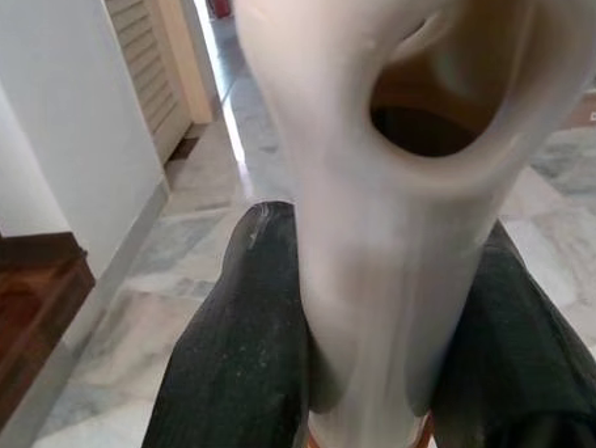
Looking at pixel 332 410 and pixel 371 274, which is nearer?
pixel 371 274

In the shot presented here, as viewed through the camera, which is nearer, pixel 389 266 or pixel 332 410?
pixel 389 266

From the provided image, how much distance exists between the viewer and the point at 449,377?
0.235 ft

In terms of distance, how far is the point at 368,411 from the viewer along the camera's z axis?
2.99 inches

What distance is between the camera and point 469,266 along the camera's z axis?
6.0 cm

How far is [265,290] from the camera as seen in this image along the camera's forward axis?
6.9cm

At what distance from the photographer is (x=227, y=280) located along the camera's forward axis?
73 millimetres

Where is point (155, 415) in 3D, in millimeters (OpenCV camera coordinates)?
(-16, 22, 62)

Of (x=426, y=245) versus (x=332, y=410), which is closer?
(x=426, y=245)

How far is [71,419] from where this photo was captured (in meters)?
1.137

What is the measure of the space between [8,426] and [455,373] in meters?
1.178

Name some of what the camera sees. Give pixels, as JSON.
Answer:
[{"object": "broom handle", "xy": [425, 142]}]

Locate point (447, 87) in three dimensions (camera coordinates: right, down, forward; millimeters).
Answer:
(17, -16, 60)

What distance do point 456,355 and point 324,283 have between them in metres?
0.023

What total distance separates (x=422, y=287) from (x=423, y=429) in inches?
1.47

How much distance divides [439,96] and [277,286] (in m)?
0.031

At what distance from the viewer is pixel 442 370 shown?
0.074m

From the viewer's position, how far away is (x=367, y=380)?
0.070 meters
